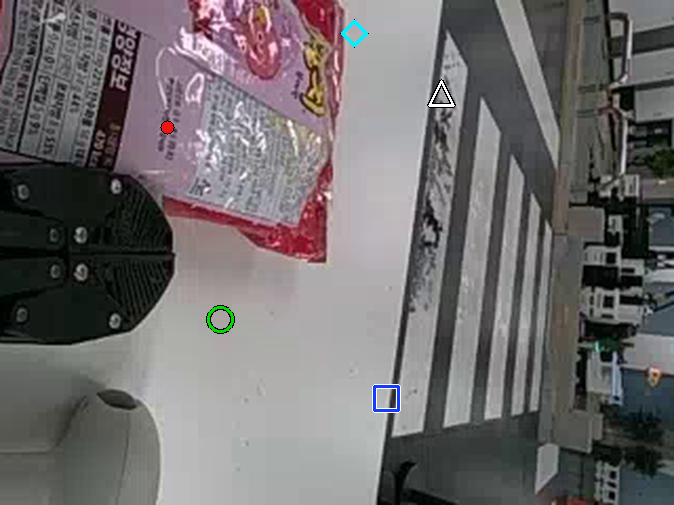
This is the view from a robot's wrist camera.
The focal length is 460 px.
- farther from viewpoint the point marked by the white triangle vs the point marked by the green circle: The point marked by the white triangle.
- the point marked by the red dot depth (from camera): 0.185 m.
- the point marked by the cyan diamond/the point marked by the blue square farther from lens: The point marked by the blue square.
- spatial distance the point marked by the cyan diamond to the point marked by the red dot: 0.273 m.
